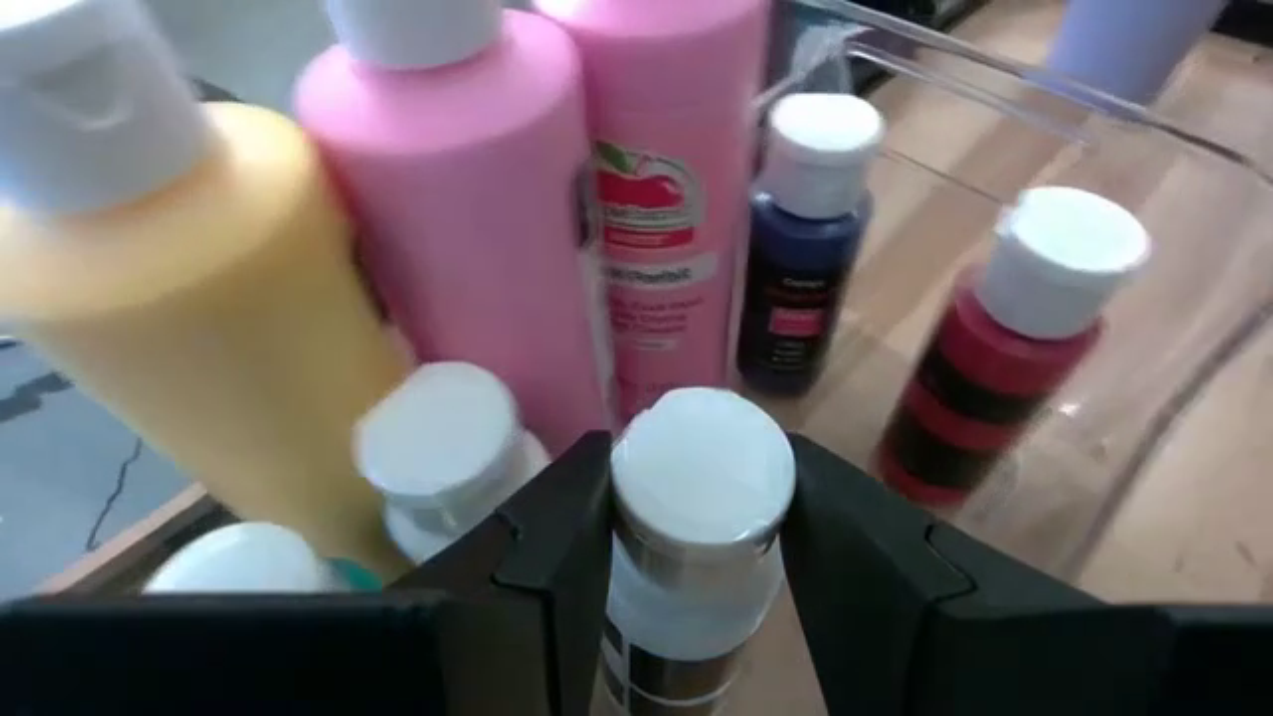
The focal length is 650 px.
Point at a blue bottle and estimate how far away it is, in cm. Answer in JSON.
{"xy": [810, 199], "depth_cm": 16.5}
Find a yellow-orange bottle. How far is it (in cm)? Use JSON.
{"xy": [183, 295], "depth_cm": 8.4}
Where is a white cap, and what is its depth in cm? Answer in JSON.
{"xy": [1071, 247], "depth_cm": 12.9}
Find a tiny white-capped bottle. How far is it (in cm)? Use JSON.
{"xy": [448, 454], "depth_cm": 10.5}
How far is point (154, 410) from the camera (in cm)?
9.5
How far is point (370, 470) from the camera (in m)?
0.10
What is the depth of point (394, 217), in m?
0.11
